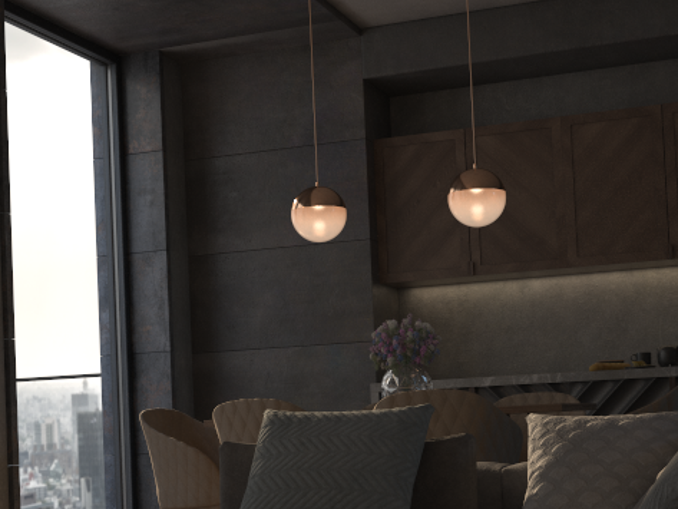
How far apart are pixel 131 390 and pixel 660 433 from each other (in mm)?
4718

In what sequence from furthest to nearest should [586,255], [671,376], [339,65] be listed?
[339,65] → [586,255] → [671,376]

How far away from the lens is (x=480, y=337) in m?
7.65

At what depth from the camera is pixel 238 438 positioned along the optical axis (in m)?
4.61

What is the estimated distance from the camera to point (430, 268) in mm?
7457

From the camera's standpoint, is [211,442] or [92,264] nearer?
[211,442]

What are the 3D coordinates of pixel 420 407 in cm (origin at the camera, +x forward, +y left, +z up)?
(352, -23, -43)

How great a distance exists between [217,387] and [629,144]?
2829mm

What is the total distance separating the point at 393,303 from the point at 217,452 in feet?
7.57

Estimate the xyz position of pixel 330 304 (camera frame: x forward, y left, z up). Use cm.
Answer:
(751, 5, -30)

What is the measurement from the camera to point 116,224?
300 inches

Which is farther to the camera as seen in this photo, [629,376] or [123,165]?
[123,165]

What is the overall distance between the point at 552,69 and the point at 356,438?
456 cm

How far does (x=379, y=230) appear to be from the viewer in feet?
24.9

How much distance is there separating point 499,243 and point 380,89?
4.15 ft

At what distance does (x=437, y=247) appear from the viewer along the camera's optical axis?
7.45 metres

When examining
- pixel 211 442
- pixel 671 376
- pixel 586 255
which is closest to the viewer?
pixel 211 442

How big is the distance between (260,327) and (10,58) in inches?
82.8

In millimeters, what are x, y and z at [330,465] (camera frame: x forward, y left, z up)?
(3405, 24, -572)

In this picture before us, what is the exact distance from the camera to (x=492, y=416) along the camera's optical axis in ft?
14.2

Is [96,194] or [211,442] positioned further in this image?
[96,194]

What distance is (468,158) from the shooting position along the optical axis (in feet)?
24.4

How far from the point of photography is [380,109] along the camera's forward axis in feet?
25.8
